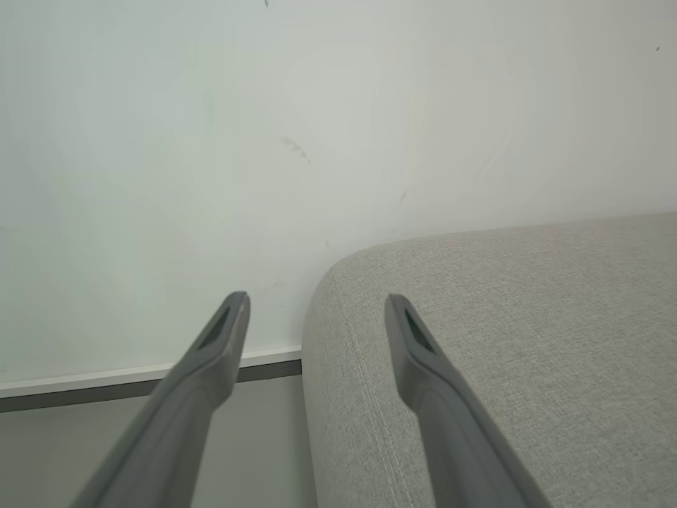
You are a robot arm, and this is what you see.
Q: Is the spot at pixel <97, 437> farther from the camera than the spot at pixel <529, 327>, or is it the other way around? Answer in a sentence.
A: In terms of distance to the camera, between the spot at pixel <97, 437> and the spot at pixel <529, 327> the larger belongs to the spot at pixel <97, 437>.
Q: Range to the spot at pixel <130, 378>? Answer in a sentence.
A: The spot at pixel <130, 378> has a depth from the camera of 23.1 inches.
Q: Please compute the straight-line distance between the spot at pixel <529, 327> and the spot at pixel <97, 437>. Answer in a sentence.
A: As the crow flies, the spot at pixel <529, 327> to the spot at pixel <97, 437> is 26.3 inches.
Q: Would you say the spot at pixel <486, 371> is behind the spot at pixel <77, 430>, depth-wise, from the camera's view?
A: no
Q: From the camera, how far is the spot at pixel <366, 154>? Answer in a sentence.
A: The camera is separated from the spot at pixel <366, 154> by 19.7 inches.
